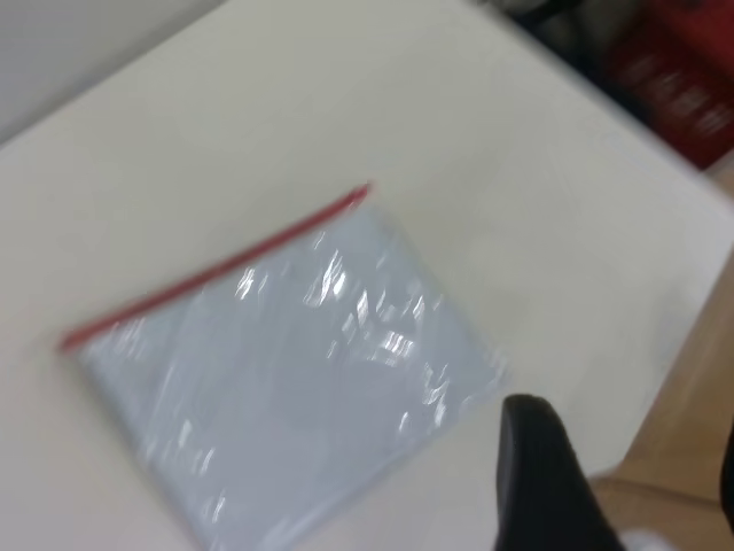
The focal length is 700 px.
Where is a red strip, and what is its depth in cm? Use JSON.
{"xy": [80, 335], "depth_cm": 55.2}
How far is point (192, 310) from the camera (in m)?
0.58
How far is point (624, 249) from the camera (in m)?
0.72
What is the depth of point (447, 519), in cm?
57.2
